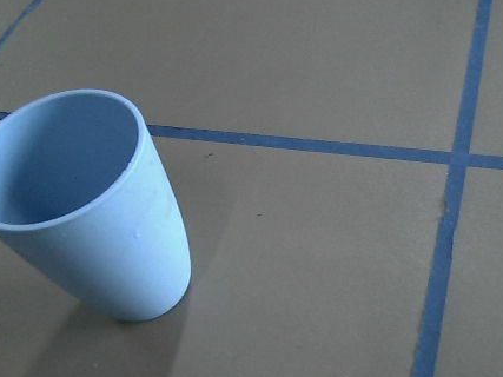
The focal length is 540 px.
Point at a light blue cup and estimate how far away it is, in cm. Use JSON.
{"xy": [66, 178], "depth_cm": 28.0}
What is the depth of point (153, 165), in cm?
23.5
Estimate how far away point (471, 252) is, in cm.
29.3
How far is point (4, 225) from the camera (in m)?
0.210
